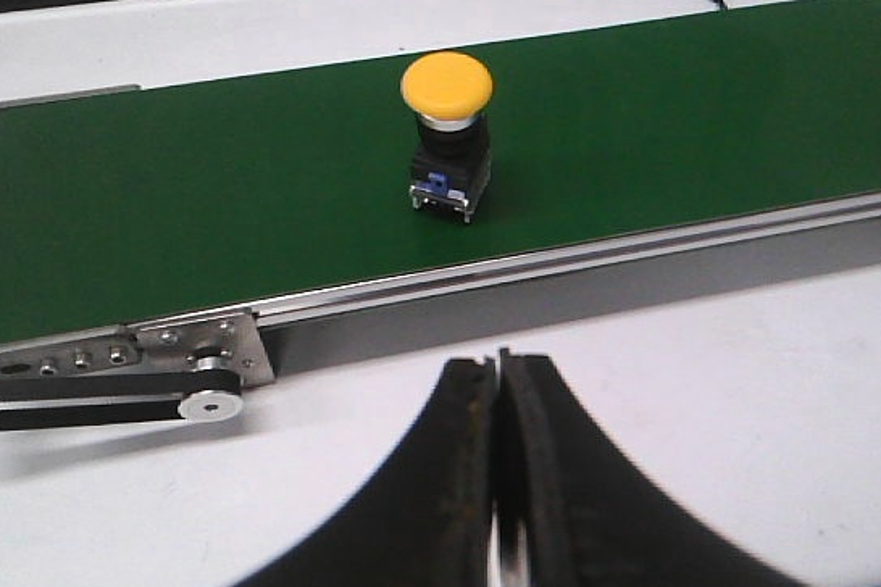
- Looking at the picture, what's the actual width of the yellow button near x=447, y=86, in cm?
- 3.8 cm
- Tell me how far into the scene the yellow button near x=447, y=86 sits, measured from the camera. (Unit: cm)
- 32.5 cm
